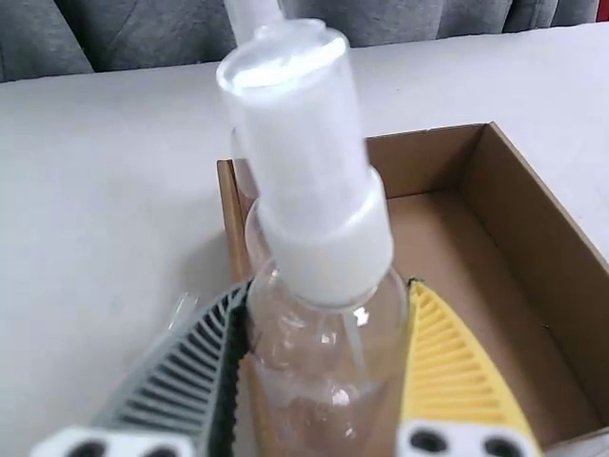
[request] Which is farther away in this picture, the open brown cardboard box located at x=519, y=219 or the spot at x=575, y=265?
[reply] open brown cardboard box located at x=519, y=219
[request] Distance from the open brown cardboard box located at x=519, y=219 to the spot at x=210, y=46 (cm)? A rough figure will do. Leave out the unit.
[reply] 34
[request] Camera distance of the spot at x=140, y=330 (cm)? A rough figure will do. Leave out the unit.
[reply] 25
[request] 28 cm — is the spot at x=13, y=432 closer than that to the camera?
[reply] yes
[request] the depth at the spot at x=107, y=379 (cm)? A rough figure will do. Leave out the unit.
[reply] 23
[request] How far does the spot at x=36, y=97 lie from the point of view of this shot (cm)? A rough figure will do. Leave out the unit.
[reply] 41
